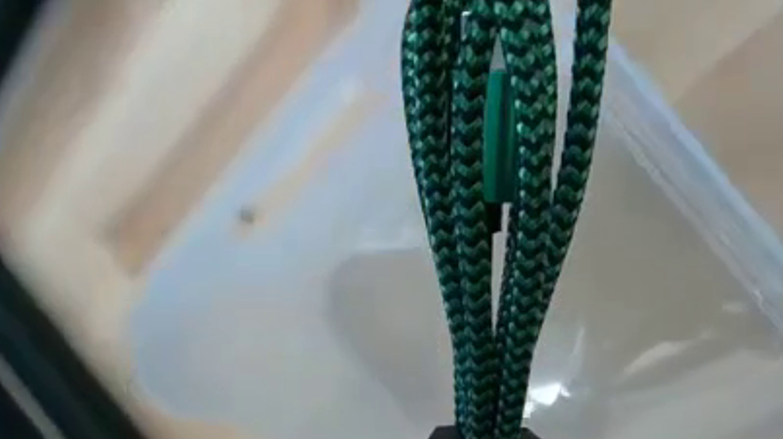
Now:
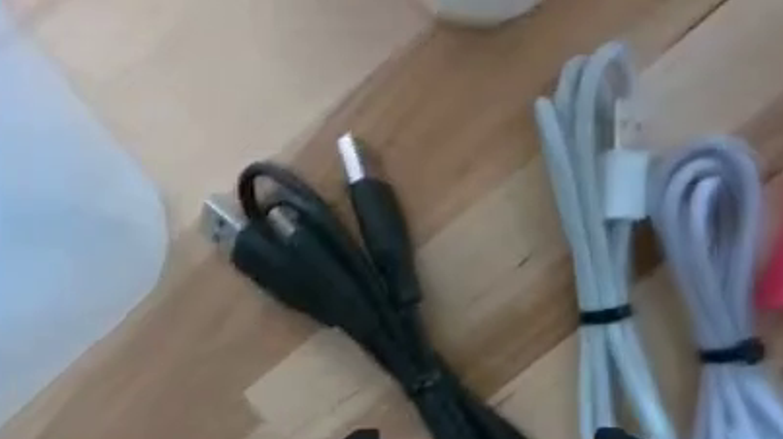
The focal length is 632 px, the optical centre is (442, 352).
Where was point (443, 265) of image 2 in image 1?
out of view
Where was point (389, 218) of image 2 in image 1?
out of view
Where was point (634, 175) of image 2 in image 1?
out of view
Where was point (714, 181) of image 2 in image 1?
out of view
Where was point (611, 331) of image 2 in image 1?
out of view
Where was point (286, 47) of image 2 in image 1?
out of view
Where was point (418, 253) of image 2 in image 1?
out of view
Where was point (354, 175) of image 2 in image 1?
out of view
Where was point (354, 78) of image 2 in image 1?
out of view
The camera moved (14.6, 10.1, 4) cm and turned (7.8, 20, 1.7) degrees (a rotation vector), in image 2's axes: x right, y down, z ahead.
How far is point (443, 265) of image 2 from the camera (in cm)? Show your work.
Match in image 1: out of view, so can't triangulate
Estimated depth ≈ 17.4 cm
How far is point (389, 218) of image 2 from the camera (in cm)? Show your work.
Match in image 1: out of view, so can't triangulate
Estimated depth ≈ 16.4 cm
